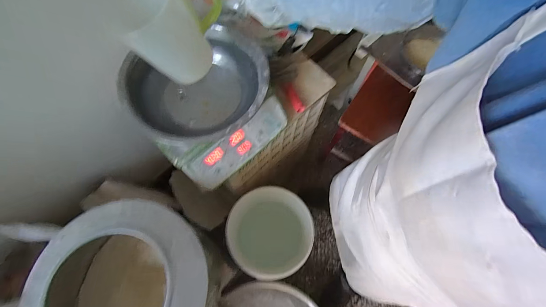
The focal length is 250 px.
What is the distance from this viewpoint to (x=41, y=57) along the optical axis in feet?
2.046

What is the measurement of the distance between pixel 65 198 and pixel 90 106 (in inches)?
12.77

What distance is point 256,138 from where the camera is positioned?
72.3 cm

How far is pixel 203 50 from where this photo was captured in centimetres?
47.9

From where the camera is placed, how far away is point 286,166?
1.504 m

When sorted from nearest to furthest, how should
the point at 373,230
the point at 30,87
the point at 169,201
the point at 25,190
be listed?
the point at 373,230, the point at 30,87, the point at 25,190, the point at 169,201

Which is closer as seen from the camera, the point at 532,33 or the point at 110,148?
the point at 532,33

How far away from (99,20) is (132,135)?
1.274ft

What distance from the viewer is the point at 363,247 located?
21.19 inches

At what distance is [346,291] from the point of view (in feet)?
3.949

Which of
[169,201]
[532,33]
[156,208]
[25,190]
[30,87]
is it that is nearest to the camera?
[532,33]

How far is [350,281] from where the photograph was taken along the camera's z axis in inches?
31.43

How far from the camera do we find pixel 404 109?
3.115 feet

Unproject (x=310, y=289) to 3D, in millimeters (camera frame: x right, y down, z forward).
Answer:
(183, 660, 1221)

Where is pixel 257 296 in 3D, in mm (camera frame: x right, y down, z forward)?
(-72, 675, 1183)

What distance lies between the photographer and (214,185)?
26.74 inches

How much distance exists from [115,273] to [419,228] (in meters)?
0.797

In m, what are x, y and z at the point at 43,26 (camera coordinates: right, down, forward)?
(-0.526, -0.292, 0.576)

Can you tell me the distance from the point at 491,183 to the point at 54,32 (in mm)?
848

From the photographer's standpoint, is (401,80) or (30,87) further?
(401,80)

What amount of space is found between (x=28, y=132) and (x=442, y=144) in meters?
0.953

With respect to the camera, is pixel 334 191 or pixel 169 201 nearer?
pixel 334 191

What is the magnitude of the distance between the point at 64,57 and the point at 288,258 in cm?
89.1
